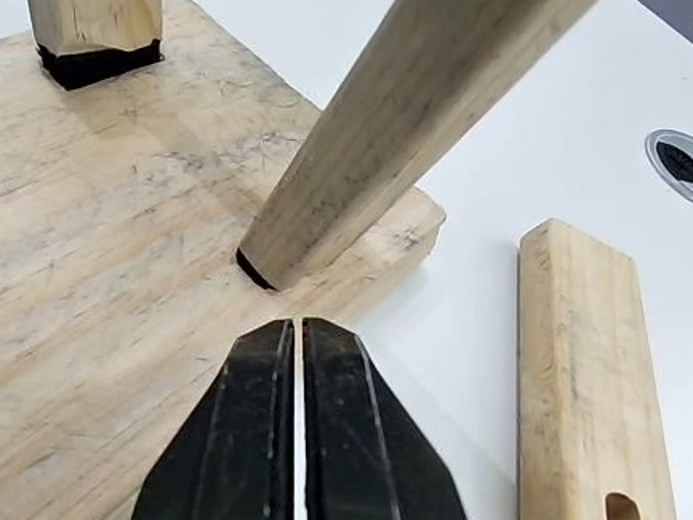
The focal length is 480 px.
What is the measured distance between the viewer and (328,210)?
0.106 m

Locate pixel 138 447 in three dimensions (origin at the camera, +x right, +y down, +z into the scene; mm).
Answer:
(-44, 39, 96)

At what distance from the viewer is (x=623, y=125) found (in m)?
0.285

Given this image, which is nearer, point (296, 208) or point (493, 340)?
point (296, 208)

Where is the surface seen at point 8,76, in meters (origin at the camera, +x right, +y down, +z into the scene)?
(-0.102, -0.056, 0.144)

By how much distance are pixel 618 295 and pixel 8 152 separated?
19.7 centimetres

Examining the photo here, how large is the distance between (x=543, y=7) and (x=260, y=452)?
70mm

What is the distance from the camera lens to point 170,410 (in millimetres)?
102

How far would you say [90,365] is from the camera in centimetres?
10.2

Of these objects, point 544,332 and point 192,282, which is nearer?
point 192,282

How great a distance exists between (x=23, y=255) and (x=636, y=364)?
182 mm

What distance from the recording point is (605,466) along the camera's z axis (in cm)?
13.7

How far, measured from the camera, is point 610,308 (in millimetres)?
173

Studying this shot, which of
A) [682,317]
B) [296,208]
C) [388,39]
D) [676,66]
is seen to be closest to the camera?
[388,39]

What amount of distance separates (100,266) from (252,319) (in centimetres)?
4.0

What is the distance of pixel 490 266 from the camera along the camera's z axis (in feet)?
0.640

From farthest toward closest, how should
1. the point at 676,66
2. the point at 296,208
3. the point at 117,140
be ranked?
the point at 676,66 > the point at 117,140 > the point at 296,208

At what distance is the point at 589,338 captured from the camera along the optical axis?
0.162 m

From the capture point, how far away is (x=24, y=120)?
0.446 feet

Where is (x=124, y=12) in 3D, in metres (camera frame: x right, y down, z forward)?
(-0.066, -0.073, 0.146)

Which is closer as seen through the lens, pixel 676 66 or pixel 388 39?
pixel 388 39

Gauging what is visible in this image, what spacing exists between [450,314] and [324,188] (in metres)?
0.090

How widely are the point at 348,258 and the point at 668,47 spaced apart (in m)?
0.337
